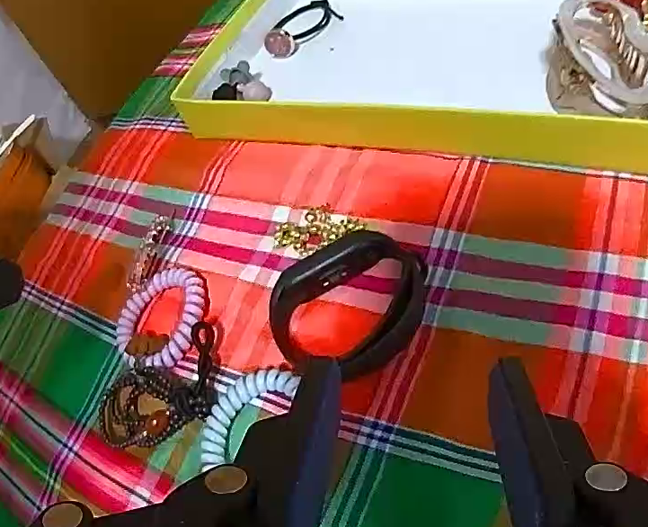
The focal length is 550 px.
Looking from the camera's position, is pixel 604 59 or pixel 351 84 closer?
pixel 604 59

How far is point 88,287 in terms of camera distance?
298 mm

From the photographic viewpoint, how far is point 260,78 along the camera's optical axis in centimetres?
33.9

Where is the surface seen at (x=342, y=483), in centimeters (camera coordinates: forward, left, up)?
(18.8, -0.5, -7.9)

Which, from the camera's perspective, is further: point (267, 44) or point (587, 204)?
point (267, 44)

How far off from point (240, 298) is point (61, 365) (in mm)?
115

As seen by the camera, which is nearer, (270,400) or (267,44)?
(270,400)

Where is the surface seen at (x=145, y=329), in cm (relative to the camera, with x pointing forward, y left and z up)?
(26.4, 8.9, -3.3)

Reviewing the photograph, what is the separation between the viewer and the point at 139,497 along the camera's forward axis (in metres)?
0.214

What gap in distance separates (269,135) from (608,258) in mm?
184

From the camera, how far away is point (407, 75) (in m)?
0.291

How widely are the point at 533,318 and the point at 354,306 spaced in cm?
7.2

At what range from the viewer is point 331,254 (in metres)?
0.225

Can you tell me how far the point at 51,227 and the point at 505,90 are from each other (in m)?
0.297

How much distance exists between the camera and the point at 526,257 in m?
0.208

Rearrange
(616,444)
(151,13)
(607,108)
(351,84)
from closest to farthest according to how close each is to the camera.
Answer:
(616,444)
(607,108)
(351,84)
(151,13)

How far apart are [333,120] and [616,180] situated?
0.134m

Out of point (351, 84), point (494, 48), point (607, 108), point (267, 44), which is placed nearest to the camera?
point (607, 108)

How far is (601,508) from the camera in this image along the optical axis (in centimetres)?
6.7

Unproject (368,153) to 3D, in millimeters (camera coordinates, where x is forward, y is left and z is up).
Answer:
(271, -22, 55)

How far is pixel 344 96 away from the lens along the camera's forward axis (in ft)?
0.978

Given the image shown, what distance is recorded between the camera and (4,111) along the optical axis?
41.72 inches

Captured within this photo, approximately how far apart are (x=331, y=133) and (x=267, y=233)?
5.9cm
